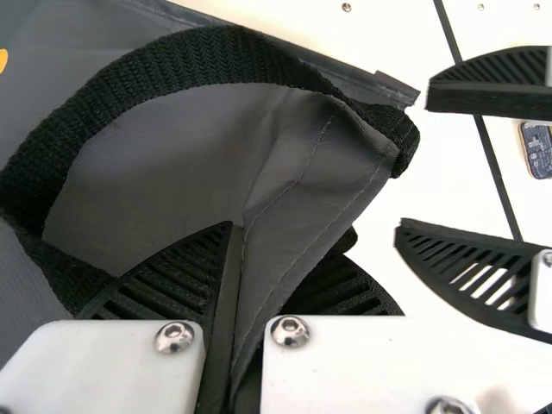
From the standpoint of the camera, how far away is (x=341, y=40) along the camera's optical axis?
434 mm

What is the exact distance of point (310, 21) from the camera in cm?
42.4

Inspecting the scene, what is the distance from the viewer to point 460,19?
0.515 meters

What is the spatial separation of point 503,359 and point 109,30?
60.2cm

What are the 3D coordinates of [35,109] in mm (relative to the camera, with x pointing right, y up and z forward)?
(-219, 84, 303)

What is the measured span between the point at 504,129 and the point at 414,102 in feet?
0.569

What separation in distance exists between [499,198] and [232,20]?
431 millimetres

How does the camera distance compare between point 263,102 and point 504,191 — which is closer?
point 263,102

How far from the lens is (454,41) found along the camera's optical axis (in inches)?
19.77

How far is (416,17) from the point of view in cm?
48.5

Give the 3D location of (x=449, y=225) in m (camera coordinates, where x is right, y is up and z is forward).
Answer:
(0.227, -0.031, 0.436)

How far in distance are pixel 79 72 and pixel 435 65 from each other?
453mm

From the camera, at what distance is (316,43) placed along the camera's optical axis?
0.421 meters

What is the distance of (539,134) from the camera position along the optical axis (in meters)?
0.491

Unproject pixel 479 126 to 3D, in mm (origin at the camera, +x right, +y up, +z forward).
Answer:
(297, 110, 486)

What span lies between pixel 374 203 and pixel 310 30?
0.760ft

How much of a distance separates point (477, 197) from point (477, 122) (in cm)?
11.5

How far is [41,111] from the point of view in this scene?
304mm

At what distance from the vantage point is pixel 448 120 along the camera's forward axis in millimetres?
468

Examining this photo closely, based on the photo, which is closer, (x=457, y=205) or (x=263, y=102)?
(x=263, y=102)
